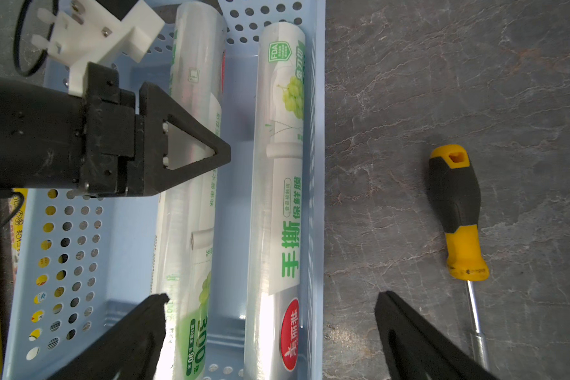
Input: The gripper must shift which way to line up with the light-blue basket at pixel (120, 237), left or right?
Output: left
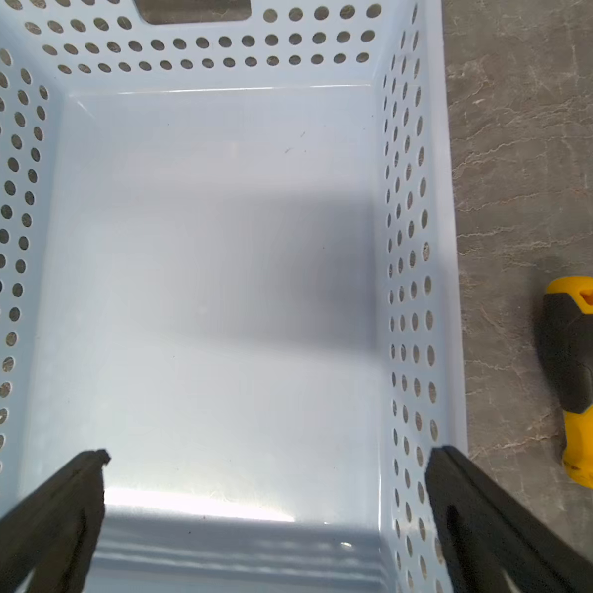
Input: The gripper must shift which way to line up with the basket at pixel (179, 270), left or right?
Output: left
